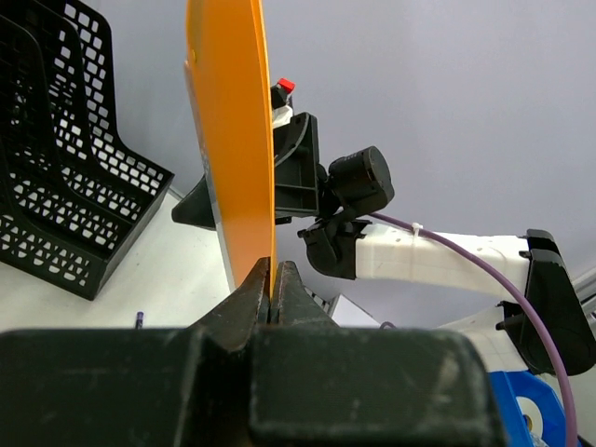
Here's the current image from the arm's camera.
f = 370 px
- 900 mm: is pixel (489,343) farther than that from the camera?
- no
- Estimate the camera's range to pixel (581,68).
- approx. 528 mm
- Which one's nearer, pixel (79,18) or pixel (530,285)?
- pixel (530,285)
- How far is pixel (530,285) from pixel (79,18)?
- approx. 676 mm
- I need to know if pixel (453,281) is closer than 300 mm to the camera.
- no
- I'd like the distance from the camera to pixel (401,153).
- approx. 653 mm
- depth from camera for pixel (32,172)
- approx. 589 mm
